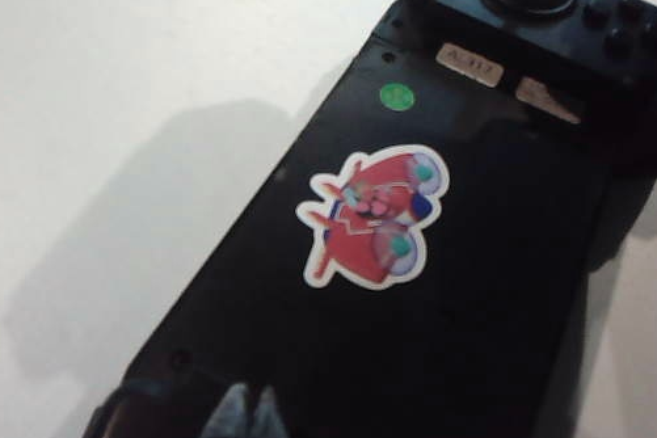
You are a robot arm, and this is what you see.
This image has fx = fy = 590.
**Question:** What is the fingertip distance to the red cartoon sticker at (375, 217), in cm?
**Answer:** 6.5 centimetres.

